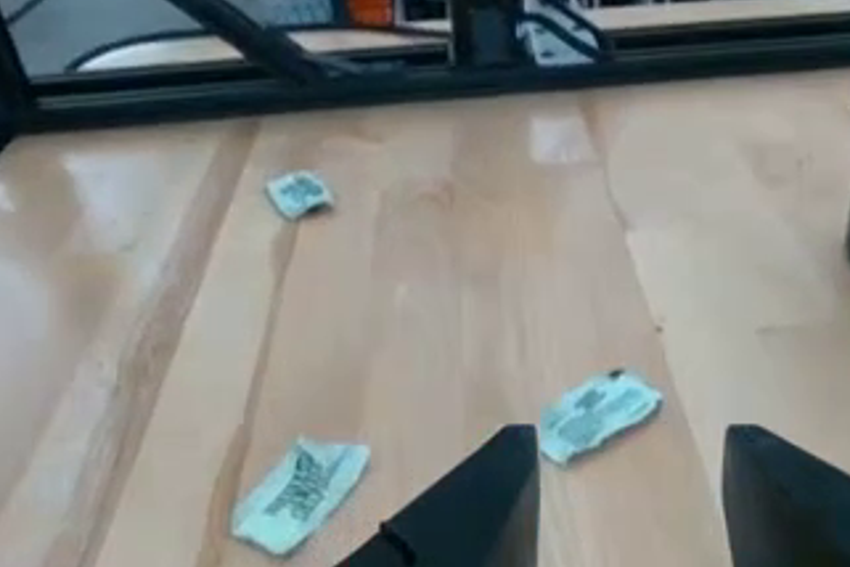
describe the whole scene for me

a dark two-fingered gripper reaches in from the bottom over a light wooden tabletop. three small pale green packets with dark printing are spread out on it. a black frame bar and some cables run along the back.

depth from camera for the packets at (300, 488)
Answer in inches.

13.3 in

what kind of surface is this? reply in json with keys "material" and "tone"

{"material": "wood", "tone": "light"}

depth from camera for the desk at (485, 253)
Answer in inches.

18.7 in

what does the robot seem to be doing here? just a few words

probably picking up small packets

